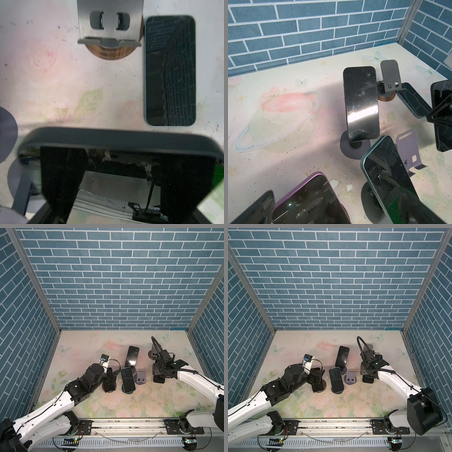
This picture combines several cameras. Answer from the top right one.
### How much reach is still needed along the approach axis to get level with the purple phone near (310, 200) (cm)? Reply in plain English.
The along-axis distance from the fingertips to the purple phone near (310, 200) works out to 3.5cm.

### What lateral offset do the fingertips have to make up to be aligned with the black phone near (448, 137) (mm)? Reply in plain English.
I need to move sideways to line up with the black phone near (448, 137), and the move is 248mm to the right.

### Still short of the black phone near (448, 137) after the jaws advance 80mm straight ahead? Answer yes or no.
yes

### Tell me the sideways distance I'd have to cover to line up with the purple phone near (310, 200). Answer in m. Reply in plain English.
For the fingers to line up with the purple phone near (310, 200), the hand should shift 0.028m to the left.

